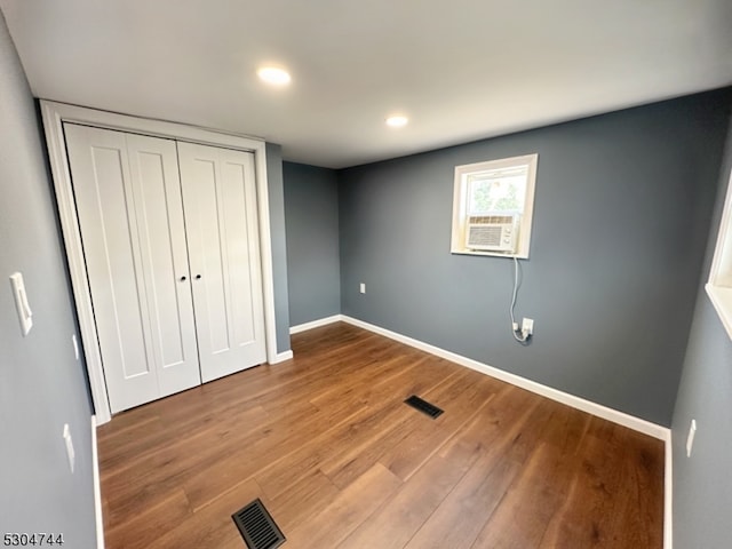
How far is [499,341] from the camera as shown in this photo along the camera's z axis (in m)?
2.69

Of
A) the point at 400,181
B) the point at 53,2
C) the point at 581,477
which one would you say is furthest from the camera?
the point at 400,181

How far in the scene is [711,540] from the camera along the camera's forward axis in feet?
2.71

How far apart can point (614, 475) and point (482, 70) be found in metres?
2.29

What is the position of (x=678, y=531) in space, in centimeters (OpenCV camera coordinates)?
(126, 104, 120)

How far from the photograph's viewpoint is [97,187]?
6.63 ft

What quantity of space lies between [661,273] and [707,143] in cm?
77

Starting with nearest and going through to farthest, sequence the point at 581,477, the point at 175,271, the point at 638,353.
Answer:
the point at 581,477 → the point at 638,353 → the point at 175,271

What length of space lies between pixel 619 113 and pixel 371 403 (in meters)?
2.65

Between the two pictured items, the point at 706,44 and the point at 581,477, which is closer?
the point at 706,44

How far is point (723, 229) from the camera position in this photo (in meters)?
1.38

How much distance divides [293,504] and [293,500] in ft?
0.09

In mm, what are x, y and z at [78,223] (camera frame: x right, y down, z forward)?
(-1909, -338, 1969)

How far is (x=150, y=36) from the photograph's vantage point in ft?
3.84

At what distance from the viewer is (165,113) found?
2008 mm

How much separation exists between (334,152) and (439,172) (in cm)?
110

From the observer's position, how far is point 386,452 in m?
1.86

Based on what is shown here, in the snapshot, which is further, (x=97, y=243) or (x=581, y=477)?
(x=97, y=243)

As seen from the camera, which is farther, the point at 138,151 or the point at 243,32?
the point at 138,151

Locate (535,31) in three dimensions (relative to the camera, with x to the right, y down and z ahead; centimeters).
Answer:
(66, -94, 115)

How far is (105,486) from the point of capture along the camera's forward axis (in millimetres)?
1613

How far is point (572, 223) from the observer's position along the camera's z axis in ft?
7.20

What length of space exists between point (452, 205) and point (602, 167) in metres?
1.17
